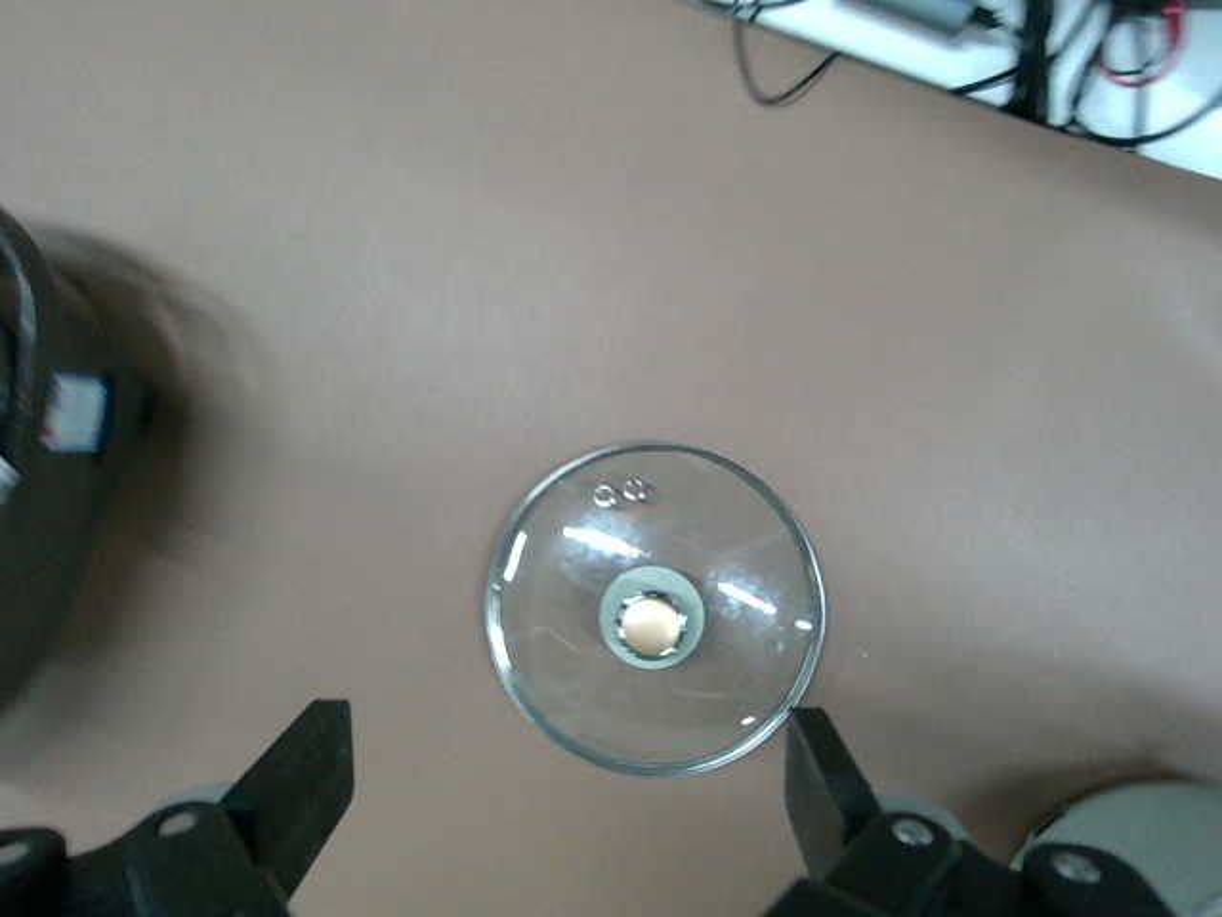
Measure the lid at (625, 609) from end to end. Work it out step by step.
Physical span ≈ 24.2 cm
Endpoints: (487, 609), (823, 609)
Apparent span = 823 - 487 = 336 px
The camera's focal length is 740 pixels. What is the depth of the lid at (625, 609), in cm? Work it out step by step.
Depth = focal length · physical span / apparent span = 740 · 24.2 / 336 = 53.3 cm
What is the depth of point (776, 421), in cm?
52.9
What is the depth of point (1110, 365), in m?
0.515
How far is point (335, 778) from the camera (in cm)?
14.3
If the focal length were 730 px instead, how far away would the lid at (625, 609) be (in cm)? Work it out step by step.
Depth = focal length · physical span / apparent span = 730 · 24.2 / 336 = 52.6 cm
